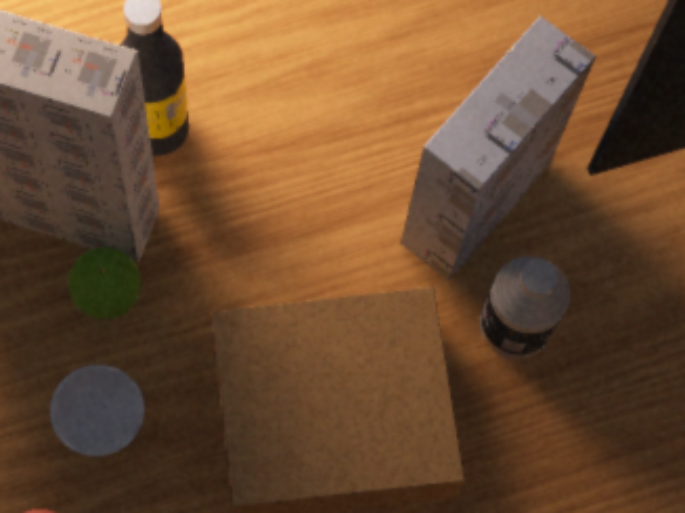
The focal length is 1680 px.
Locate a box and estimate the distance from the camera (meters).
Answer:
[495,147], 1.354 meters

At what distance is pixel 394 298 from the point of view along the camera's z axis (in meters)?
1.464

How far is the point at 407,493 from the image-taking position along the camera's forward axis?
4.693ft

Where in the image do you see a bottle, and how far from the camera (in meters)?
(524, 306), 1.428 meters

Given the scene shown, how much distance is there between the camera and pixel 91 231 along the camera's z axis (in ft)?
4.904

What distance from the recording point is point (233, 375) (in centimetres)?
143.3

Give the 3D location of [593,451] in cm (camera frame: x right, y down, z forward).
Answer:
(22.0, 17.2, 149.9)

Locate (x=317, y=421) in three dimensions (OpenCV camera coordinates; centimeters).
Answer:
(-2.1, 14.0, 142.3)

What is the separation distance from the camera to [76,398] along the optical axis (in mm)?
1485

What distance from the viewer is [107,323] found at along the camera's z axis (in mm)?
1516

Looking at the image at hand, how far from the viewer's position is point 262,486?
140.1 cm

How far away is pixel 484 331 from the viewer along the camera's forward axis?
1.513m
